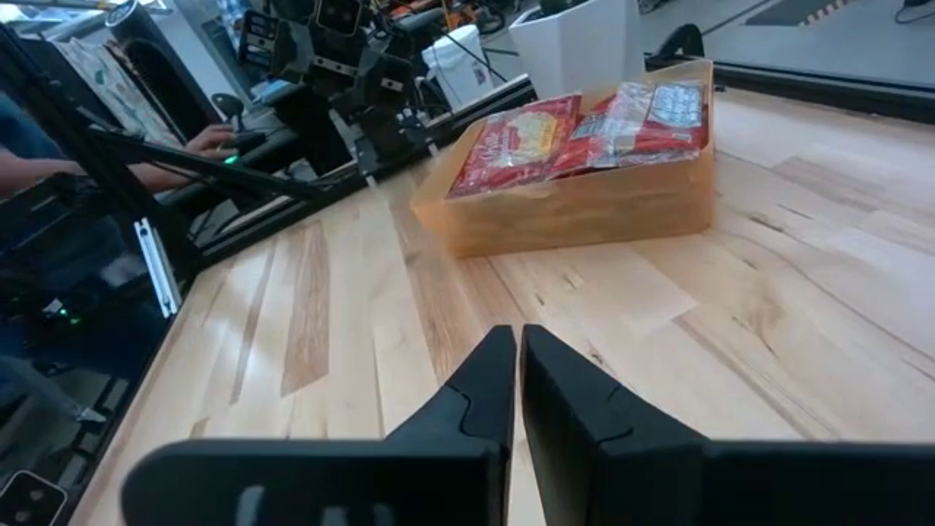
The gripper is lined up with the red popcorn bag seen at <523, 133> once it moves 4.0 cm to the right and 1.4 cm up.
The fingertips would draw level with the red popcorn bag seen at <523, 133> after a forward move of 36.1 cm.
